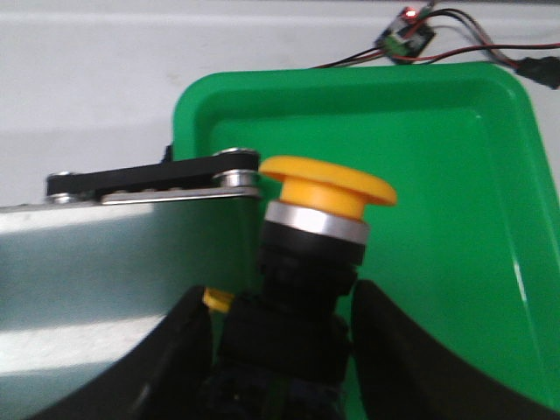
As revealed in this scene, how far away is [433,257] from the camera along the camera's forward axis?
312mm

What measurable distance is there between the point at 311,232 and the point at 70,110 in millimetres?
254

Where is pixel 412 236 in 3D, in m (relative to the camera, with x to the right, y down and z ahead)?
(0.098, 0.027, 0.313)

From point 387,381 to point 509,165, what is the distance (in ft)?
1.01

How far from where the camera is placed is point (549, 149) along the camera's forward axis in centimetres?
35.9

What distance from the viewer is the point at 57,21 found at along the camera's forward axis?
1.032 ft

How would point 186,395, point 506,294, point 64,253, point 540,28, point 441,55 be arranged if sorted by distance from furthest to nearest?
point 540,28 → point 441,55 → point 506,294 → point 64,253 → point 186,395

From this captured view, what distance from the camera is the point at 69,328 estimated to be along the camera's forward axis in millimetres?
198

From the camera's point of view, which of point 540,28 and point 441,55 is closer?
point 441,55

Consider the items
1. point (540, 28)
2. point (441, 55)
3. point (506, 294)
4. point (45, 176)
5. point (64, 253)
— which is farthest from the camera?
point (540, 28)

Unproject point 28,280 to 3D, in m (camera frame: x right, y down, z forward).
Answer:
(-0.115, 0.037, 0.200)

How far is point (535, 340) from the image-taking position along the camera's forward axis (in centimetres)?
31.0

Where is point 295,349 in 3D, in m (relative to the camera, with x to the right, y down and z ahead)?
(0.004, 0.034, 0.099)

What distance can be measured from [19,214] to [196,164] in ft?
0.28

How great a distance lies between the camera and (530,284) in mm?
313

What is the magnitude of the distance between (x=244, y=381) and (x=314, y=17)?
0.32 metres

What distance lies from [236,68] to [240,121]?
0.05 metres

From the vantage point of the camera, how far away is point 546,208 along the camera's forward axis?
0.30m

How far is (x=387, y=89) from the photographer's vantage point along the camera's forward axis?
1.027 ft

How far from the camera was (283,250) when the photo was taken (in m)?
0.11

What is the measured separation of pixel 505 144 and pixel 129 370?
1.085ft

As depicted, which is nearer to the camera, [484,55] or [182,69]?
[182,69]

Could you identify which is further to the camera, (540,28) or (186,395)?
(540,28)
